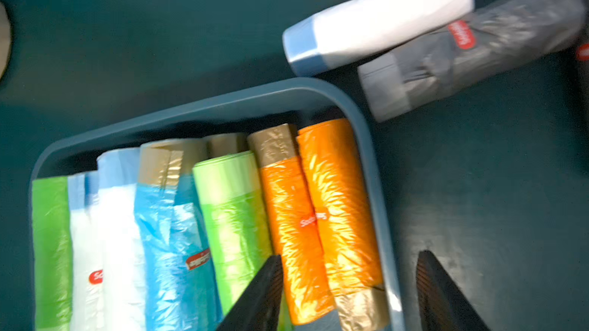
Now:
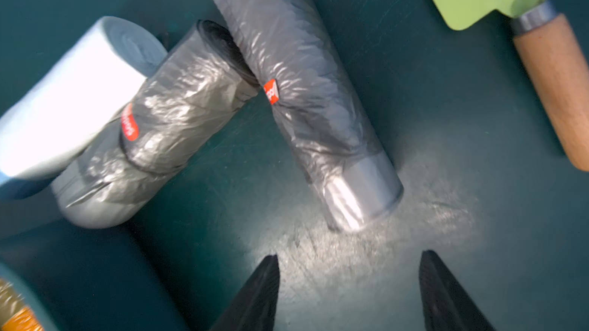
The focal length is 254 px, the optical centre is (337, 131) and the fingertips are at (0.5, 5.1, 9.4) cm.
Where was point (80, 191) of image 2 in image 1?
[391, 77]
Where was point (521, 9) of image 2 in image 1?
out of view
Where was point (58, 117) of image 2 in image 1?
[387, 18]
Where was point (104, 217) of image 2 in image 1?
[391, 107]
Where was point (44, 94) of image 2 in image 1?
out of view
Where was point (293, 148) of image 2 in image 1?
out of view
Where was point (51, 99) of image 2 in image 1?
[390, 3]
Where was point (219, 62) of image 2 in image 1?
[580, 6]
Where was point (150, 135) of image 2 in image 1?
[480, 49]
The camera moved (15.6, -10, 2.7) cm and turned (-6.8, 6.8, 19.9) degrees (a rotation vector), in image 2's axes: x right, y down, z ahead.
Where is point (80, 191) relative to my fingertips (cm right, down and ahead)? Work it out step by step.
Match in image 1: (391, 77)
Lens distortion: small
Corrected for the turn = (391, 77) rotated by (6.8, -6.8, -19.9) degrees = (335, 36)
Parallax in x = 335 - 80 = 255 px
Pixels from centre = 335 - 337 = -2 px
Depth = (focal length × move right - pixels from centre × move ahead) / parallax = (254 × 15.6 - (-2) × 2.7) / 255 = (3962.4 - (-5.4)) / 255 = 3967.8 / 255 = 15.6 cm
Right of the camera ≈ -15.9 cm
Down from the camera ≈ 3.5 cm
Offset = (right, down, depth) - fingertips = (-15.9, 3.5, 15.6) - (0.5, 5.1, 9.4) = (-16.4, -1.6, 6.2) cm
Between the fingers? no
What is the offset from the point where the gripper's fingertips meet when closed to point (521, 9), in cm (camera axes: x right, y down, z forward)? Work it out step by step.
Match in image 1: out of view, so can't triangulate
Depth ≈ 13.4 cm
Right of the camera ≈ 9.7 cm
Down from the camera ≈ -6.0 cm
Offset = (right, down, depth) - fingertips = (9.7, -6.0, 13.4) - (0.5, 5.1, 9.4) = (9.2, -11.1, 4.0) cm
Between the fingers? no
